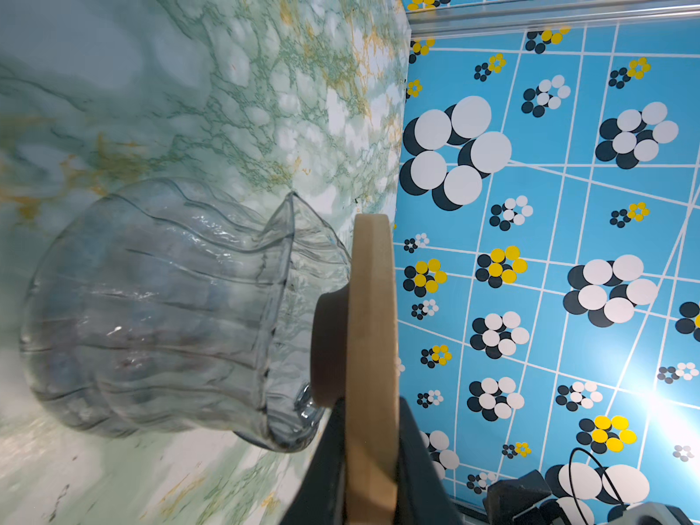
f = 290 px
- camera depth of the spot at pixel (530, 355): 24.2 in
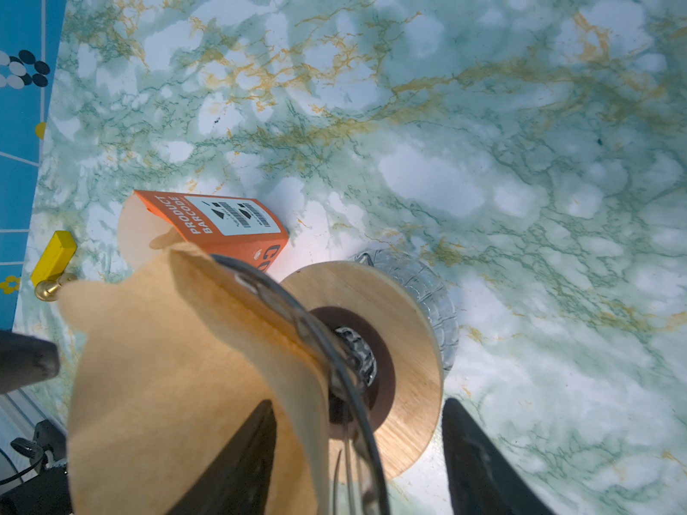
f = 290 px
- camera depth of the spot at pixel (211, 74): 12.1 in
